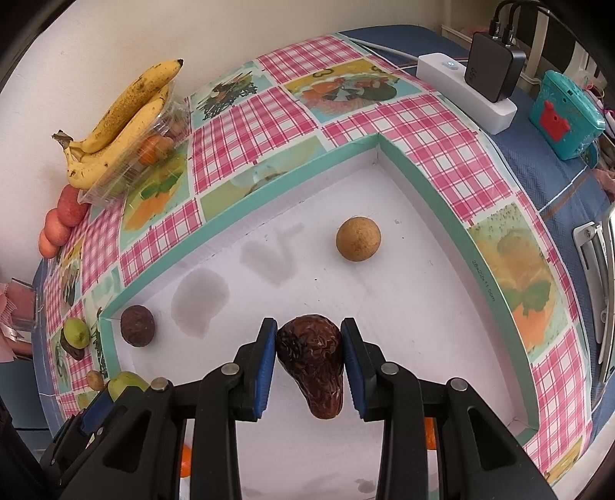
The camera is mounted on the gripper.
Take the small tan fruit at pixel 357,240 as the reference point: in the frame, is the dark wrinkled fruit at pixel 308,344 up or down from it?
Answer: down
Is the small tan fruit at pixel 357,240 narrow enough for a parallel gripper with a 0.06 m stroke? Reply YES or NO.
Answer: YES
